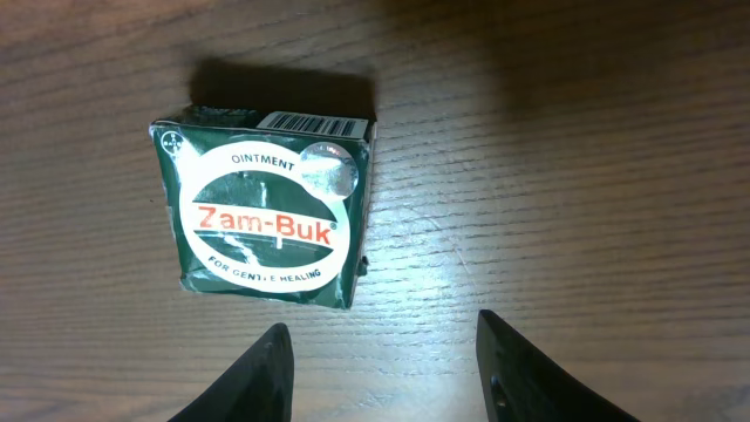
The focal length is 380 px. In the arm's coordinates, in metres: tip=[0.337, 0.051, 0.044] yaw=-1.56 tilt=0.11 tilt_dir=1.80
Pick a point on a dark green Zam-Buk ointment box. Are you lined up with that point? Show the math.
Dark green Zam-Buk ointment box: at (266, 174)
Where the gripper would land: (387, 238)
Offset right in the image ≈ -0.029 m
Offset up in the image ≈ 0.039 m
Image right, in the arm's axes = (cos(yaw), sin(yaw)) = (cos(-1.56), sin(-1.56)) = (0.011, -1.000)
Image up, in the arm's axes = (-sin(yaw), cos(yaw)) = (1.000, 0.011)
Move = offset right × image right + offset up × image up = -0.029 × (0.011, -1.000) + 0.039 × (1.000, 0.011) = (0.039, 0.029) m
New position = tip + move = (0.337, 0.051) + (0.039, 0.029) = (0.376, 0.080) m
Length of the move = √(0.039² + 0.029²) = 0.049 m
Lined up (within 0.02 m)? 0.049 ≥ 0.02, so no
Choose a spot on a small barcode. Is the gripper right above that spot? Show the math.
Small barcode: at (290, 122)
Where the gripper would land: (387, 238)
Offset right in the image ≈ -0.026 m
Offset up in the image ≈ 0.048 m
Image right, in the arm's axes = (cos(yaw), sin(yaw)) = (cos(-1.56), sin(-1.56)) = (0.011, -1.000)
Image up, in the arm's axes = (-sin(yaw), cos(yaw)) = (1.000, 0.011)
Move = offset right × image right + offset up × image up = -0.026 × (0.011, -1.000) + 0.048 × (1.000, 0.011) = (0.048, 0.027) m
New position = tip + move = (0.337, 0.051) + (0.048, 0.027) = (0.385, 0.078) m
Length of the move = √(0.048² + 0.027²) = 0.055 m
Lined up (within 0.02 m)? 0.055 ≥ 0.02, so no
